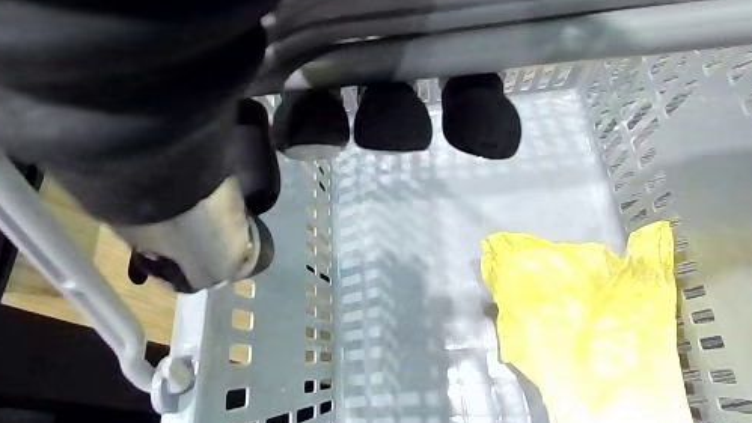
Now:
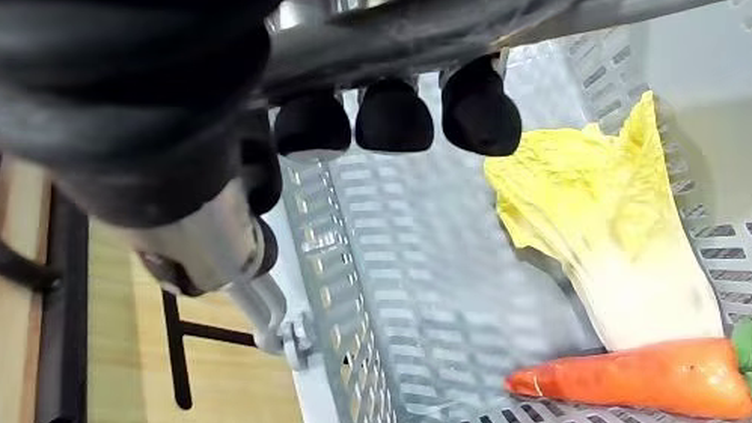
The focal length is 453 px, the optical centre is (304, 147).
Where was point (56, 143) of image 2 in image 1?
on the gripper
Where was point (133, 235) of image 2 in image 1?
on the gripper
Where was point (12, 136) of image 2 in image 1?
on the gripper
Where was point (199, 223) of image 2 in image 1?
on the gripper
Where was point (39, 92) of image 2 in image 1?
on the gripper
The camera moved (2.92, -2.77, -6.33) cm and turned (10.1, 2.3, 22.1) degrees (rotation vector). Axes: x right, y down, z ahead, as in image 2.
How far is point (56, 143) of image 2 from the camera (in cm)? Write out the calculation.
Match in image 1: it moves with the camera, so can't triangulate
Estimated depth: about 5.7 cm
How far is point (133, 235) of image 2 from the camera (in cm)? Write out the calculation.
Match in image 1: it moves with the camera, so can't triangulate
Estimated depth: about 7.5 cm
